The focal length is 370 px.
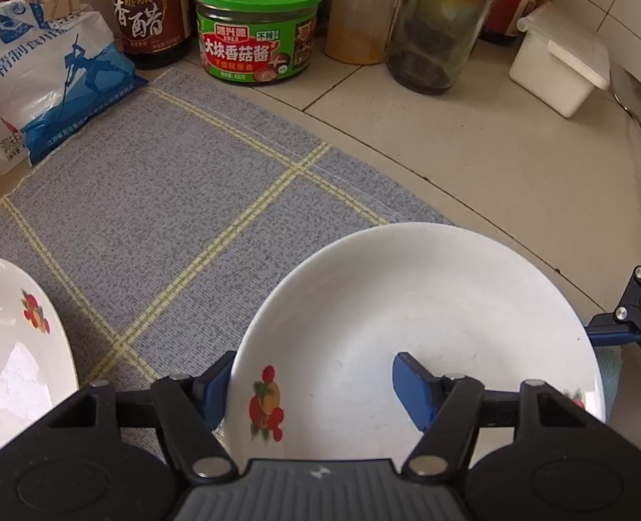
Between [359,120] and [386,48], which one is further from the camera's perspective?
[386,48]

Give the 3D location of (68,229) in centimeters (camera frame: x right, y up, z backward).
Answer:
(-15.6, 2.0, -19.0)

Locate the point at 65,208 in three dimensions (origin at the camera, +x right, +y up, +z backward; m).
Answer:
(-0.165, 0.035, -0.197)

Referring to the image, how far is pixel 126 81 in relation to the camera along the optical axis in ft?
0.768

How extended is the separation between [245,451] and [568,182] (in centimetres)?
32.0

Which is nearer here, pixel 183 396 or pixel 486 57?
pixel 183 396

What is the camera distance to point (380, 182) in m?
0.231

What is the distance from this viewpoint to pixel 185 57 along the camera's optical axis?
27.7cm

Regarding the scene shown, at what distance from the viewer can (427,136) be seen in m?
0.263

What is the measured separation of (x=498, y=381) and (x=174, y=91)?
0.298m

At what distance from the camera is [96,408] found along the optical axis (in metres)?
0.080

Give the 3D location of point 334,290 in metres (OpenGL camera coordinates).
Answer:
(0.006, -0.013, -0.159)

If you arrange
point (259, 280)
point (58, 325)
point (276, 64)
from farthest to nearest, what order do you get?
point (276, 64) → point (259, 280) → point (58, 325)

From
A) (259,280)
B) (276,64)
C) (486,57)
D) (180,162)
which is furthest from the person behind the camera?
(486,57)

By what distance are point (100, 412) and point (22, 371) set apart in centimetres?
12.7

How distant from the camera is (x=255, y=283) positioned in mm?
190

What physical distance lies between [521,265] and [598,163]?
0.850ft

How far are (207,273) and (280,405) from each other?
0.084 metres

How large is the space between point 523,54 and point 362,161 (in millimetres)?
248

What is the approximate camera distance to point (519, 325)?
16.8cm

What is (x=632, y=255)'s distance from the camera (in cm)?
24.4

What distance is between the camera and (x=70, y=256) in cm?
18.3

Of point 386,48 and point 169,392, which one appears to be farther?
point 386,48
